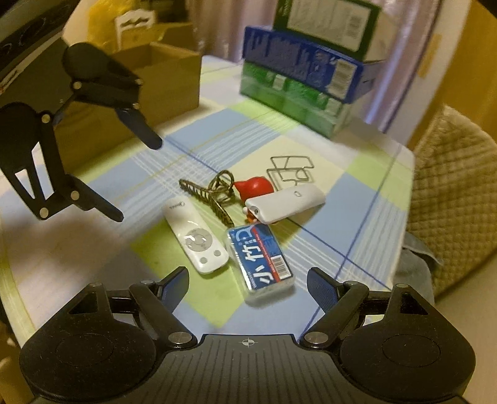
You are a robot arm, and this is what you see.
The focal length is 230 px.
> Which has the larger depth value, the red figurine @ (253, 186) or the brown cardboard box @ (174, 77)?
Comparing the red figurine @ (253, 186) with the brown cardboard box @ (174, 77), the object at greater depth is the brown cardboard box.
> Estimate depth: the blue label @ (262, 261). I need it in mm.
From the viewpoint of this photo, the blue label @ (262, 261) is 241 mm away.
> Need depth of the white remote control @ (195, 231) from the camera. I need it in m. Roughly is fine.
From the lens, the white remote control @ (195, 231) is about 0.27 m away.
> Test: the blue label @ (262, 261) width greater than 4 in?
No.
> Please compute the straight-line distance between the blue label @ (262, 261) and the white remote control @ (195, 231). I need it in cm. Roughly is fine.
As the crow flies, the blue label @ (262, 261) to the white remote control @ (195, 231) is 9 cm.
